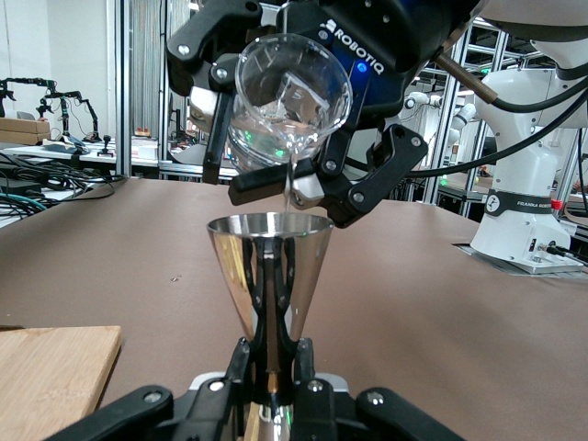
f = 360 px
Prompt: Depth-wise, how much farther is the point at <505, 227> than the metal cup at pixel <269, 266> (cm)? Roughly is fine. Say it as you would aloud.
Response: sixty-two centimetres

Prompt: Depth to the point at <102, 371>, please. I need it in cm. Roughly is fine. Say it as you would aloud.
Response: twenty-eight centimetres

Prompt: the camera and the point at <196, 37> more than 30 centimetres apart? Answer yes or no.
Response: no

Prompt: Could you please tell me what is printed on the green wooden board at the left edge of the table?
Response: The board is light tan, not green, and no printing is visible on it.

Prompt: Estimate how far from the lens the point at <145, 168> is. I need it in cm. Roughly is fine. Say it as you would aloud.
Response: one hundred eighty-five centimetres

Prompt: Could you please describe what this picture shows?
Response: In a robotics lab, a black robotic gripper tilts a clear glass over a shiny metal jigger held by another gripper above a brown table.

